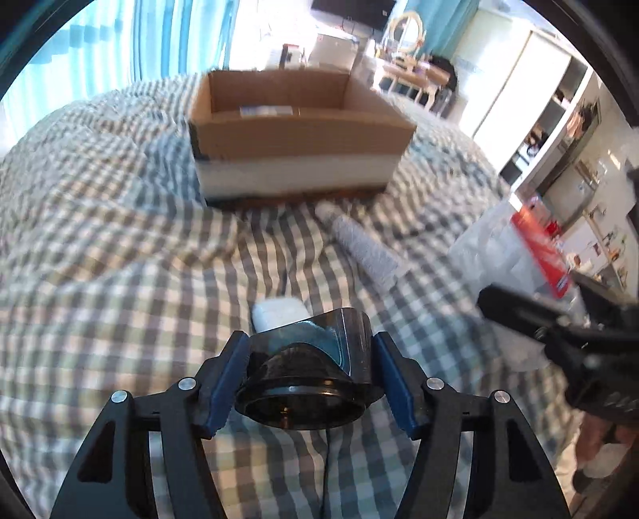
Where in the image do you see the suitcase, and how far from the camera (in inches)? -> Not in frame.
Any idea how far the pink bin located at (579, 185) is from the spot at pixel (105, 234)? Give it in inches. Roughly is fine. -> Can't see any pink bin.
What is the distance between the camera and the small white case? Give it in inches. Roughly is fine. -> 7
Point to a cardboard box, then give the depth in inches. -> (296, 136), 7 inches
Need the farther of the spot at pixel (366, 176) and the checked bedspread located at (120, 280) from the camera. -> spot at pixel (366, 176)
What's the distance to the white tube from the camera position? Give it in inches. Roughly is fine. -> 9
